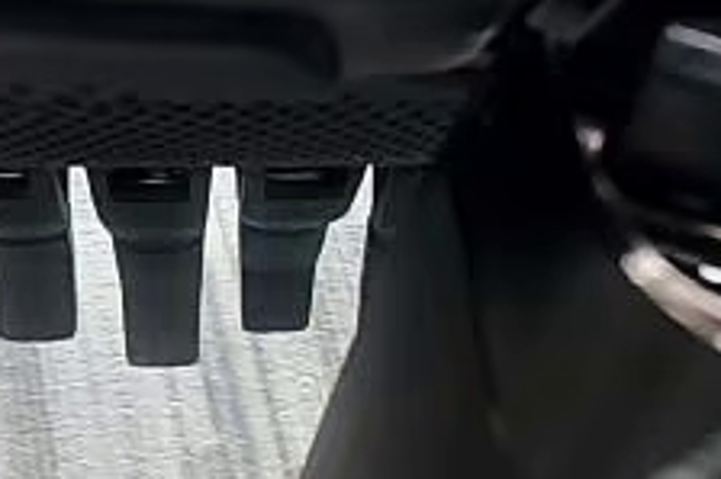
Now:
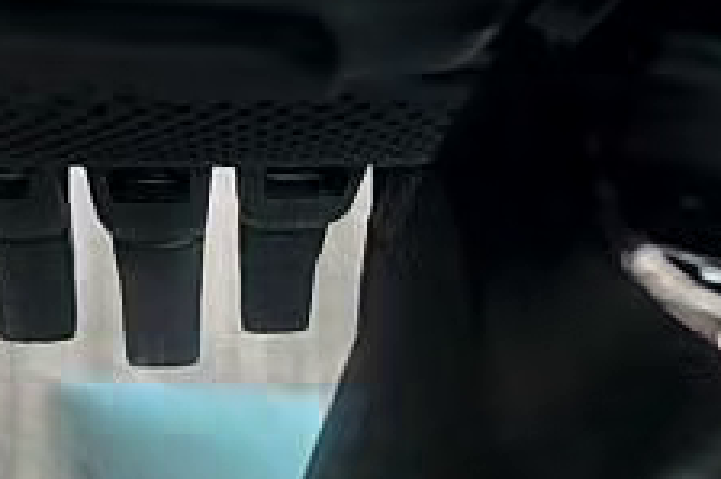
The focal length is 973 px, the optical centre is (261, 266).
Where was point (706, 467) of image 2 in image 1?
on the gripper
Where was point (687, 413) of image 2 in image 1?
on the gripper
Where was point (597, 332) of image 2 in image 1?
on the gripper
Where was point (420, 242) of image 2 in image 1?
on the gripper
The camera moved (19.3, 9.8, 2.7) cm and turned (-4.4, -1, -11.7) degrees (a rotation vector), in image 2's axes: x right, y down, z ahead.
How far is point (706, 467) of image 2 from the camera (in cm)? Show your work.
Same point in image 1: it moves with the camera, so can't triangulate
Estimated depth ≈ 6.5 cm
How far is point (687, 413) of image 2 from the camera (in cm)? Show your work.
Same point in image 1: it moves with the camera, so can't triangulate
Estimated depth ≈ 6.4 cm
